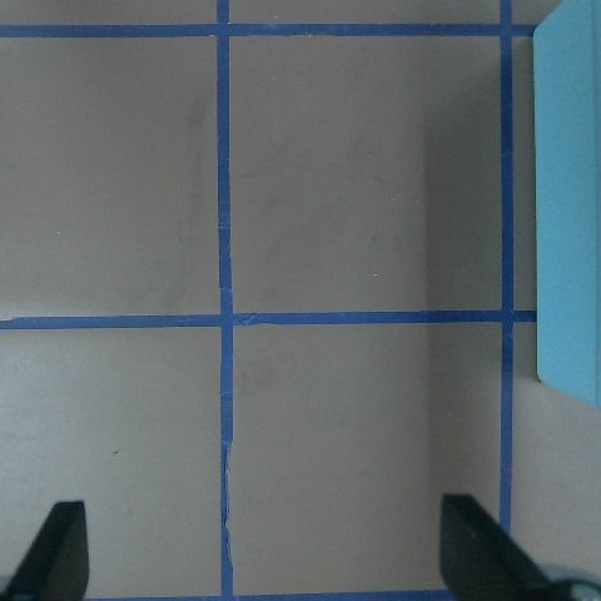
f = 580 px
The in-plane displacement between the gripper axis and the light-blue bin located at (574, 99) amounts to 25cm right and 18cm up.
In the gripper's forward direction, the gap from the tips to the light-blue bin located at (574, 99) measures 28cm.
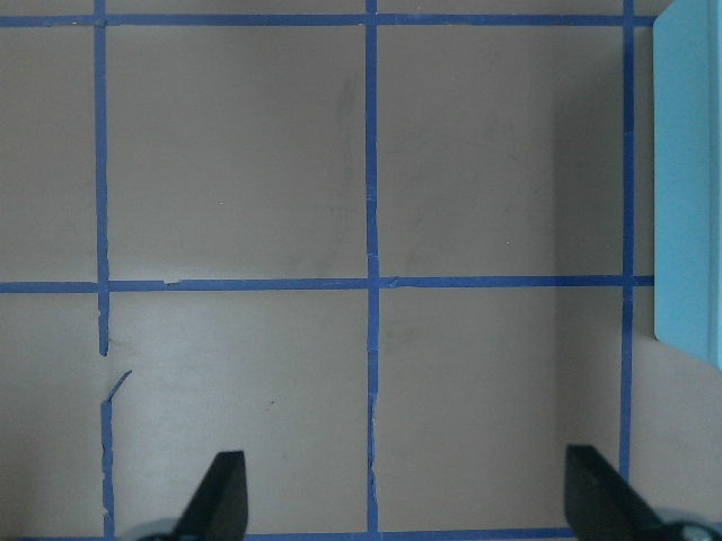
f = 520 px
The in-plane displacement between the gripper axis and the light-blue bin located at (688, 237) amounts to 26cm right and 6cm up.
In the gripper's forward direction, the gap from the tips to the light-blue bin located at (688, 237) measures 28cm.
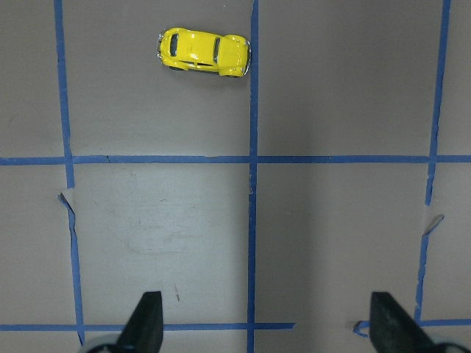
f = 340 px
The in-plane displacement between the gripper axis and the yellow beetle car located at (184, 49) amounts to 8cm left and 18cm up.
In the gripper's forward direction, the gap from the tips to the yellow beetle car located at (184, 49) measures 26cm.
